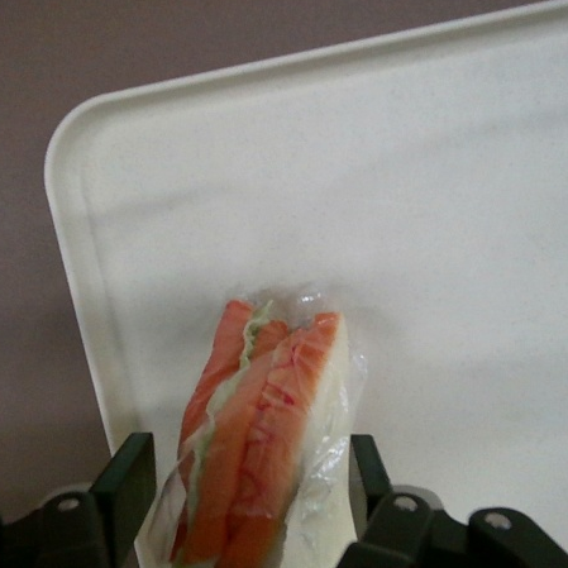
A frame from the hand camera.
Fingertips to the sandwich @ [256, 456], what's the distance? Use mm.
15 millimeters
